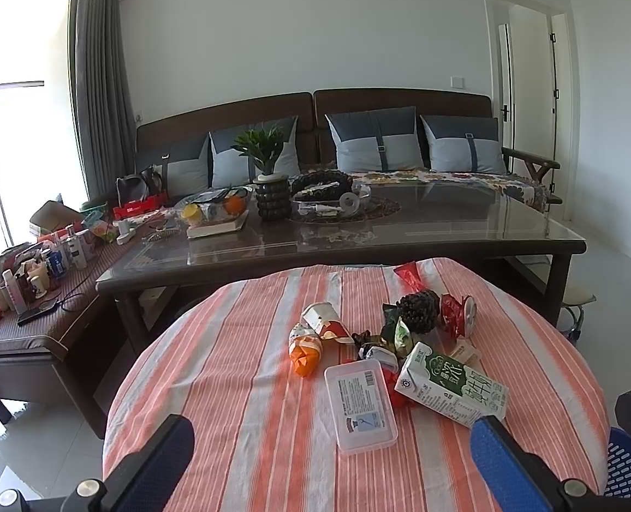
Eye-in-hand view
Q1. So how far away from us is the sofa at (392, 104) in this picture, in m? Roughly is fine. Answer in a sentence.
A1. The sofa at (392, 104) appears at a camera distance of 2.05 m.

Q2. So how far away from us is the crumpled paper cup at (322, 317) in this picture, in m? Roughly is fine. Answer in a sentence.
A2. The crumpled paper cup at (322, 317) appears at a camera distance of 0.44 m.

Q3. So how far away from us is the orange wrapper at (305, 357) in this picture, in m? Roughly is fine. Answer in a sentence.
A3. The orange wrapper at (305, 357) appears at a camera distance of 0.40 m.

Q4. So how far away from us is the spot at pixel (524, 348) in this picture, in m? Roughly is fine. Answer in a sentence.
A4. The spot at pixel (524, 348) appears at a camera distance of 0.39 m.

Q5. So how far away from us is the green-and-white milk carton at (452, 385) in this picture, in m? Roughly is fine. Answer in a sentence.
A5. The green-and-white milk carton at (452, 385) appears at a camera distance of 0.29 m.

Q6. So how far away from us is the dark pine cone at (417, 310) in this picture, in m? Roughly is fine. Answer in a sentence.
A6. The dark pine cone at (417, 310) appears at a camera distance of 0.40 m.

